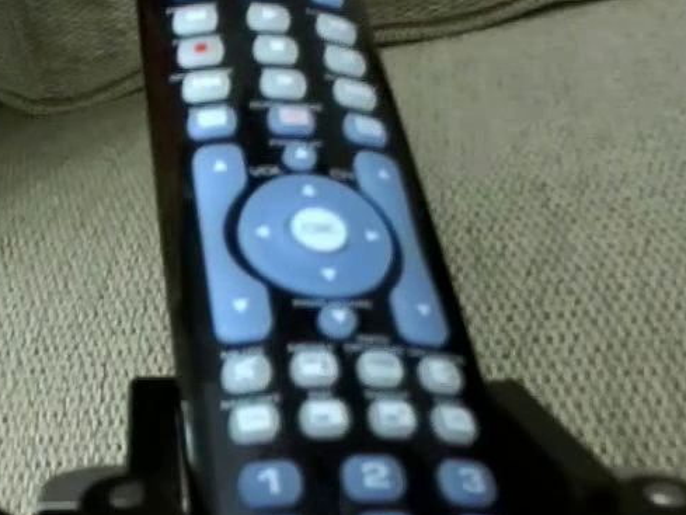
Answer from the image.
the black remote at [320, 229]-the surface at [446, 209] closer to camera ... the black remote at [320, 229]
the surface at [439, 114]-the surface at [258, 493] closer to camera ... the surface at [258, 493]
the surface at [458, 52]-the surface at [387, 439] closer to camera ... the surface at [387, 439]
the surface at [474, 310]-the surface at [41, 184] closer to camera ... the surface at [474, 310]
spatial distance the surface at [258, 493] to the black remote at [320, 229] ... 5.0 cm
